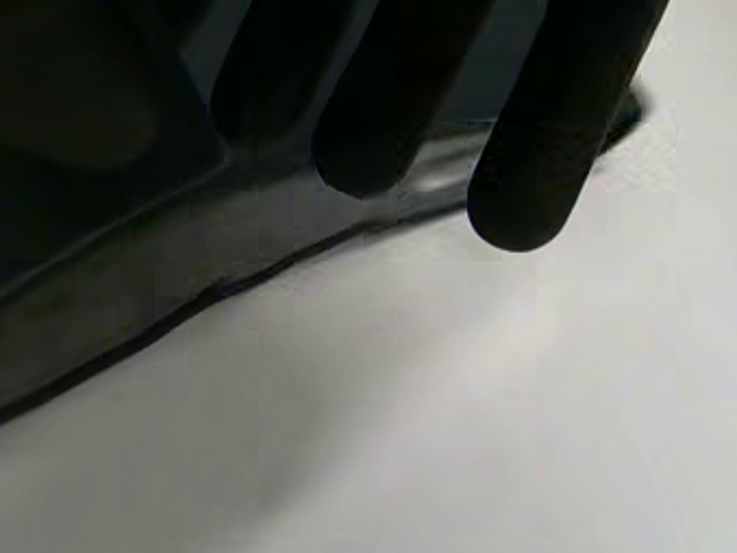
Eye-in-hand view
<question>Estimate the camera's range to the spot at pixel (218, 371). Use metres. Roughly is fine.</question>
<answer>0.22 m</answer>
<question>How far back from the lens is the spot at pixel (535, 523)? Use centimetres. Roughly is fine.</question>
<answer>25 cm</answer>
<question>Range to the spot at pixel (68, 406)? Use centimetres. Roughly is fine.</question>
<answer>19 cm</answer>
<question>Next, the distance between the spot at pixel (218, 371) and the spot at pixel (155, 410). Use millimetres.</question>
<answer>21 mm</answer>
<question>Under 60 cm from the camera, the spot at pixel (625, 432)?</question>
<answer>yes</answer>
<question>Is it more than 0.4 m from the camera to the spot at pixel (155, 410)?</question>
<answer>no</answer>
